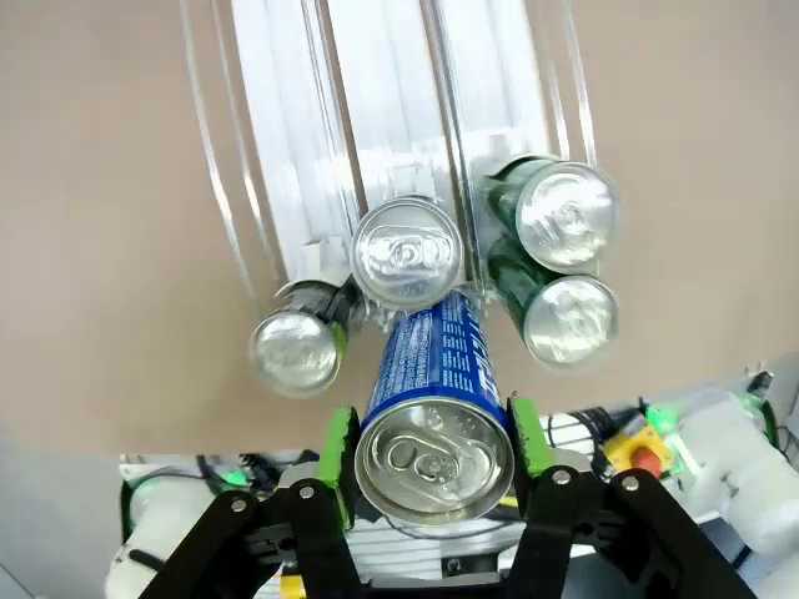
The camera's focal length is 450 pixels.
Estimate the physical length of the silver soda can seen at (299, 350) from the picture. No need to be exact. 7 cm
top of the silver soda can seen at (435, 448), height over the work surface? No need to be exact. 24 cm
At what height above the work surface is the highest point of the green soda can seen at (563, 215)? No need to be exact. 14 cm
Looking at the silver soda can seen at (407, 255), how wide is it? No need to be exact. 5 cm
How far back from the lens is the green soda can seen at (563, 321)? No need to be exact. 21 cm
